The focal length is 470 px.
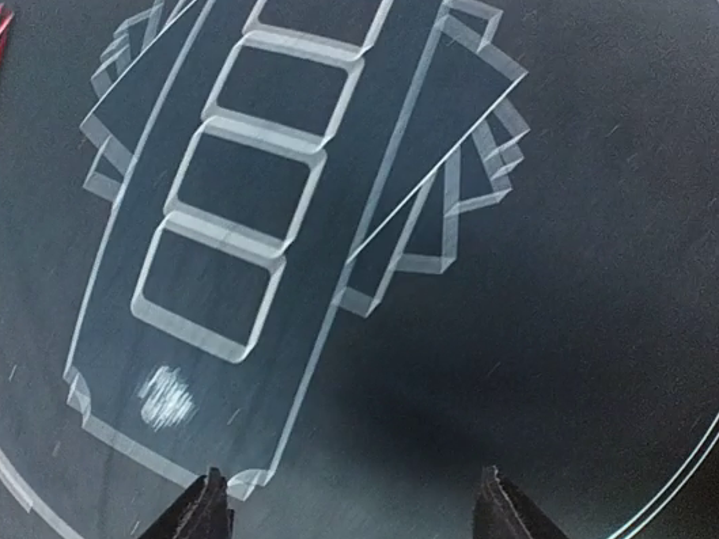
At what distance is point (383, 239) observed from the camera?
0.465 ft

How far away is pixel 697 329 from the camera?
0.429ft

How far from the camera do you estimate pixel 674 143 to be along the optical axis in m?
0.135

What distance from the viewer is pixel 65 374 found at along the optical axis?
0.149m

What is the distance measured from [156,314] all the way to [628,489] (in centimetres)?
17.2

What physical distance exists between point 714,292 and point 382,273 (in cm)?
11.8

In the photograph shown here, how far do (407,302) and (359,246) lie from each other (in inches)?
0.88

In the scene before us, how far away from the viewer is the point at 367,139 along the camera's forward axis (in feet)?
0.473

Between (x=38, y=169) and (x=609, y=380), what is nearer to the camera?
(x=609, y=380)

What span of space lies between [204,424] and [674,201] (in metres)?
0.176

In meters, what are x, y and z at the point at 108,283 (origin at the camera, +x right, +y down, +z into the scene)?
(-0.089, 0.005, 0.149)

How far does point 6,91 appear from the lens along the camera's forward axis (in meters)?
0.161

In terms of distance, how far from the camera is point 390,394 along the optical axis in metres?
0.138

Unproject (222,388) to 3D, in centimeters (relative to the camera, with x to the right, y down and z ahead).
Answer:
(-4.4, 3.9, 14.3)

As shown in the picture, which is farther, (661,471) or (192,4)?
(192,4)

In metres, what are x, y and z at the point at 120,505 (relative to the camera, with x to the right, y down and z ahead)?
(-0.089, 0.089, 0.143)

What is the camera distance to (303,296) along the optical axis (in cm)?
14.3

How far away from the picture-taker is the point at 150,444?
144mm

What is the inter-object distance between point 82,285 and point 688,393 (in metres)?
0.219

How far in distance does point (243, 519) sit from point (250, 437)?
0.101 feet
